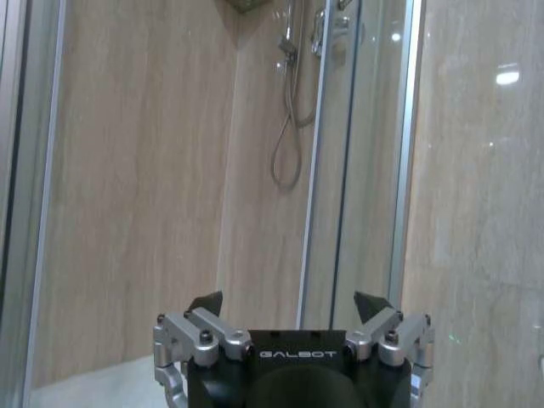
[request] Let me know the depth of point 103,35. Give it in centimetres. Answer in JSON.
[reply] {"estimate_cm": 97.8}
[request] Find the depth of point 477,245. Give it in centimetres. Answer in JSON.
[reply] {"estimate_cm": 72.9}
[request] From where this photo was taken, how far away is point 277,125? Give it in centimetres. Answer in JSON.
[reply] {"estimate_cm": 123.8}
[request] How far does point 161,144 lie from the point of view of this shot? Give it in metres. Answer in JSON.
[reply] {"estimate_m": 1.160}
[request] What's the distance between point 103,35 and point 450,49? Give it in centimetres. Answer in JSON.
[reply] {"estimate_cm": 114.2}
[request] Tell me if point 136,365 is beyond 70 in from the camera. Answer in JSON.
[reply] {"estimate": false}
